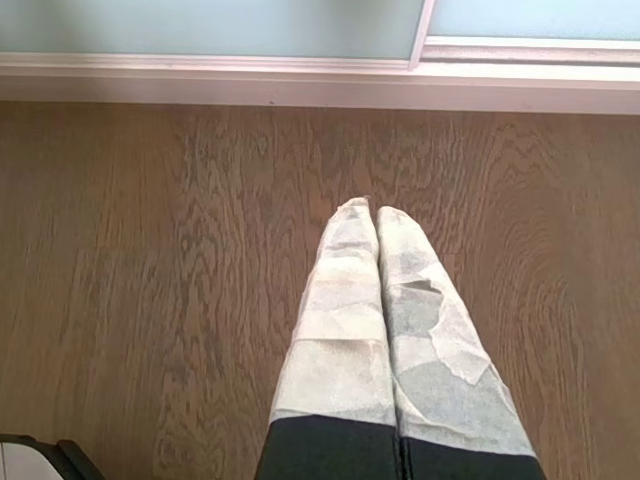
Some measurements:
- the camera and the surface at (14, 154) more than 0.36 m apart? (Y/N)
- Y.
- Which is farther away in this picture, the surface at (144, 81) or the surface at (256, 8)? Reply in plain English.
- The surface at (144, 81) sits farther back.
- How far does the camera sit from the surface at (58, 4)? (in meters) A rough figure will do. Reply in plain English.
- Maybe 0.69 m.
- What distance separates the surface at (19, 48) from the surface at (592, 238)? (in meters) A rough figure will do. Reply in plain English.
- Roughly 0.80 m.
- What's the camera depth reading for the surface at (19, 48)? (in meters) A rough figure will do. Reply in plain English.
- I'd say 0.77 m.
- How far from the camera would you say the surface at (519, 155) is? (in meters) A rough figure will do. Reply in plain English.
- The depth is 0.83 m.
